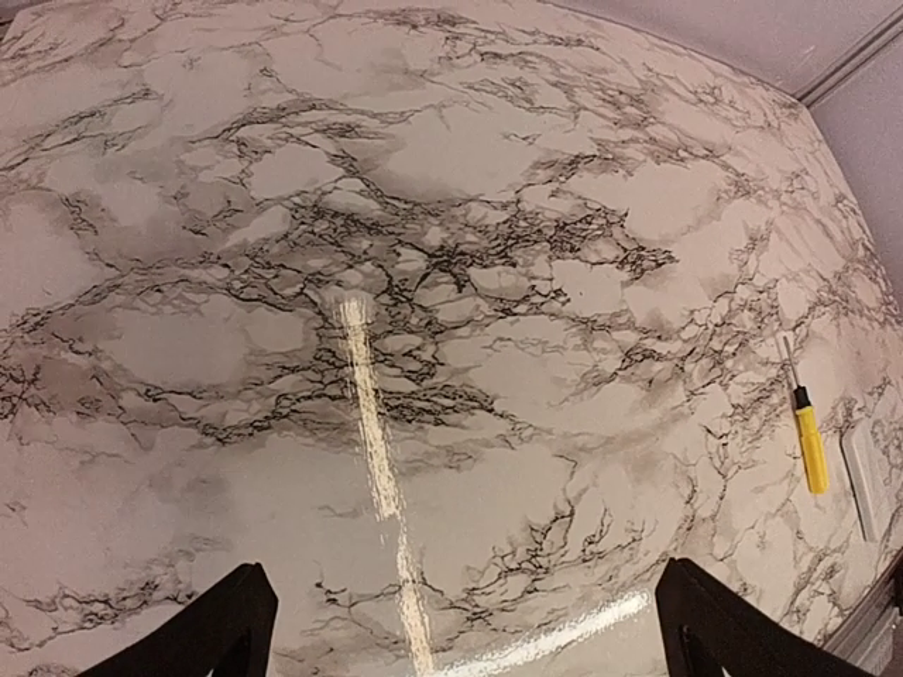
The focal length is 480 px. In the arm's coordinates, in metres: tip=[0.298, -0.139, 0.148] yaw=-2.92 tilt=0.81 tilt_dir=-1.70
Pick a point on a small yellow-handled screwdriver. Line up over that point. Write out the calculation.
Small yellow-handled screwdriver: at (810, 437)
Where the gripper would land: (369, 544)
Offset right in the picture ≈ 0.369 m
Offset up in the picture ≈ 0.049 m
Picture right, in the arm's axes = (cos(yaw), sin(yaw)) = (cos(-2.92), sin(-2.92)) = (-0.976, -0.220)
Picture up, in the arm's axes = (-sin(yaw), cos(yaw)) = (0.220, -0.976)
Move = offset right · picture right + offset up · picture up = 0.369 · (-0.976, -0.220) + 0.049 · (0.220, -0.976) = (-0.349, -0.129) m
New position = tip + move = (0.298, -0.139) + (-0.349, -0.129) = (-0.051, -0.268) m
Length of the move = √((-0.349)² + (-0.129)²) = 0.372 m
Lined up to begin with (within 0.02 m)? 0.372 ≥ 0.02, so no
